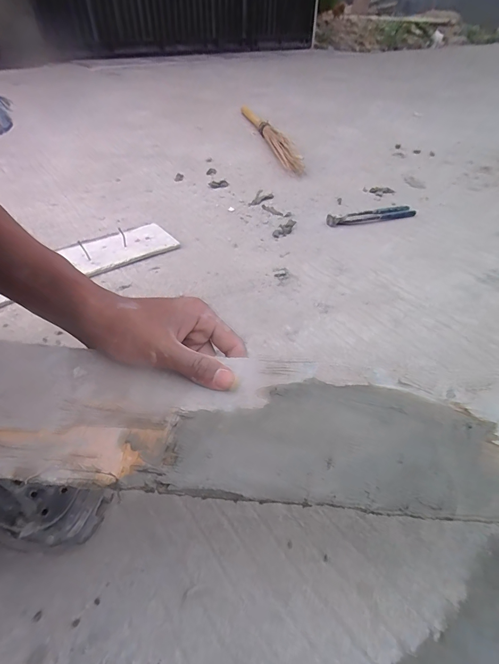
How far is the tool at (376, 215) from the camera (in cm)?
85.2
